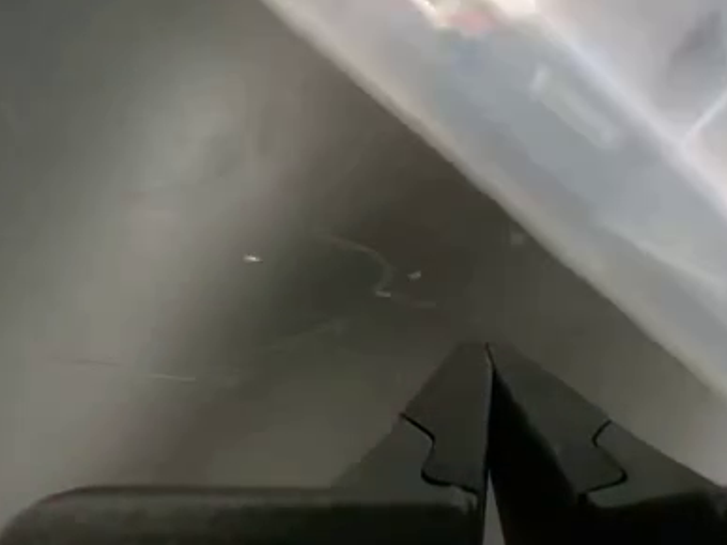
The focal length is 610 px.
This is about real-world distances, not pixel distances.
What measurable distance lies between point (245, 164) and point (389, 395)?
83 mm

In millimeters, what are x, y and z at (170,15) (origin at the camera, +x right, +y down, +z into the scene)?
(-55, -73, 178)

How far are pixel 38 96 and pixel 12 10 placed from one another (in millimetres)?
24

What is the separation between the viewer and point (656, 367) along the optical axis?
7.74 inches

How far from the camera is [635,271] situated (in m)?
0.192

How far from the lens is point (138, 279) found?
18.6 cm

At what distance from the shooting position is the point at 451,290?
0.624ft

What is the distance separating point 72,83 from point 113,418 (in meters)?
0.098

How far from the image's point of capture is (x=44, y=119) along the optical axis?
18.0cm

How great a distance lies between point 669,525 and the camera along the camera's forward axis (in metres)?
0.039

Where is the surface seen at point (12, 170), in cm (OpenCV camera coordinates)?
(-9.8, -2.9, 18.1)

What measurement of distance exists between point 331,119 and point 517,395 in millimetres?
124

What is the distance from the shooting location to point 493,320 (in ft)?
0.630

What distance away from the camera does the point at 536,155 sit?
7.35 inches

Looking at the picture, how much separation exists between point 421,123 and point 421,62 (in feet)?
0.059

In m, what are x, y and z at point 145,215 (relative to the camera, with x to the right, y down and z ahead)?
(-0.063, -0.017, 0.184)

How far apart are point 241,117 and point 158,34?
32 millimetres

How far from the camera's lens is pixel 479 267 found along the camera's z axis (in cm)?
19.0
